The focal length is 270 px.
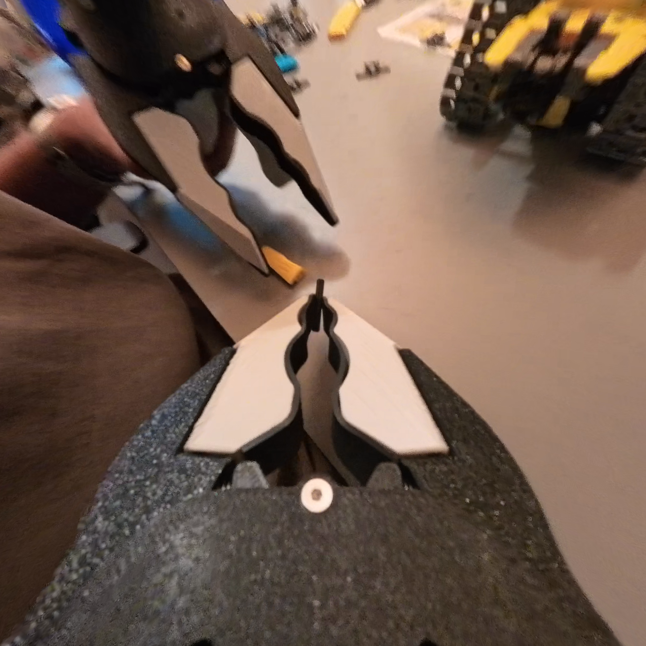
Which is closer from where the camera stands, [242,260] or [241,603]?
[241,603]

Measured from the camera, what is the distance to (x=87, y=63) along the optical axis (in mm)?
133

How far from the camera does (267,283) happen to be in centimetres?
19.9

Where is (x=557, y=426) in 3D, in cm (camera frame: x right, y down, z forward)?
(11.1, 4.9, 12.9)

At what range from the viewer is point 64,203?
0.743ft

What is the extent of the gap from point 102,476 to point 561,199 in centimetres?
29.5

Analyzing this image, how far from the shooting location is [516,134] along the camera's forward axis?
0.735ft

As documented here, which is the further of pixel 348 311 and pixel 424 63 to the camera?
pixel 424 63

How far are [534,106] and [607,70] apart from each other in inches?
1.10

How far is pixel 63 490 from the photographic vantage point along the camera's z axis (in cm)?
8.8

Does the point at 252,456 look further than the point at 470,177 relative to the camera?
No

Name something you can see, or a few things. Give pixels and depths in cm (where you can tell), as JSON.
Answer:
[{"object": "thin black rod", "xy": [319, 293]}, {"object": "yellow peg", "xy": [284, 270], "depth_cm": 19.2}]

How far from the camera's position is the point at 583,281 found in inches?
6.23

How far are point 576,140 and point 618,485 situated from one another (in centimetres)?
24.1

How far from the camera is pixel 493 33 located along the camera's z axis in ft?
0.612

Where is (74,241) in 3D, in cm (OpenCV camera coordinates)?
(-14.5, -4.8, 15.8)

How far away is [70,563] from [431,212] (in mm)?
235

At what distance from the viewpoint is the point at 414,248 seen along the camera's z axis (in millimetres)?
190
